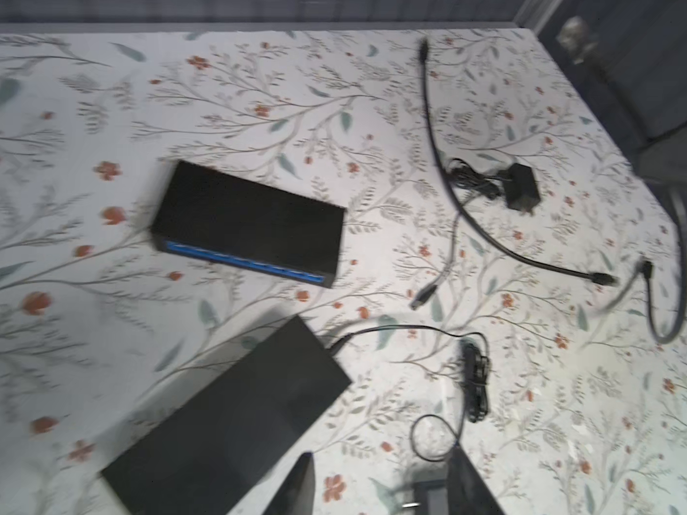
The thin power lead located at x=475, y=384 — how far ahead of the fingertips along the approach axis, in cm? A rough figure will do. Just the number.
16
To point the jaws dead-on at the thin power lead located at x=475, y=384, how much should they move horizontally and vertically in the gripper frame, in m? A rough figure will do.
right by 0.09 and down by 0.12
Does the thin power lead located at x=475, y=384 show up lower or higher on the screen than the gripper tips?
higher
